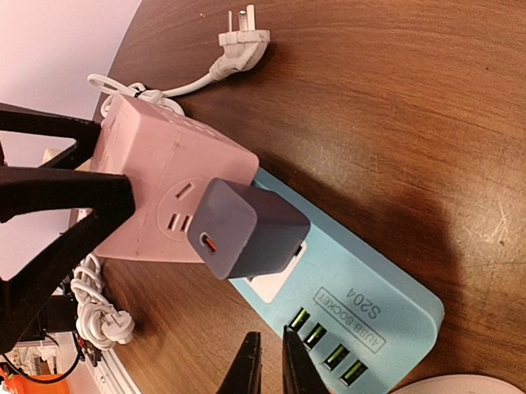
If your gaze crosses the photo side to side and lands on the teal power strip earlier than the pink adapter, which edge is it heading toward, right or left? left
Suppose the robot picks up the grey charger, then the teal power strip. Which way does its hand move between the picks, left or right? right
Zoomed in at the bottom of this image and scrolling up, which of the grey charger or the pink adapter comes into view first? the grey charger
